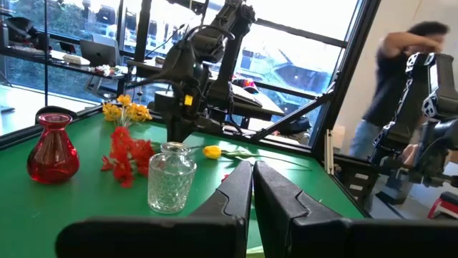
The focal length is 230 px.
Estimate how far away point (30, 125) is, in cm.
50.7
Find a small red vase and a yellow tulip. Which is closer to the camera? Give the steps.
Small red vase: pixel (53, 161), depth: about 35.6 cm
Yellow tulip: pixel (212, 150), depth: about 58.8 cm
Compare the depths: 35.6 < 58.8
Answer: small red vase
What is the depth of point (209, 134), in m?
0.776
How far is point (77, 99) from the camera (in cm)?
313.9
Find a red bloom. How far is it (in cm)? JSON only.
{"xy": [109, 165], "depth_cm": 44.8}
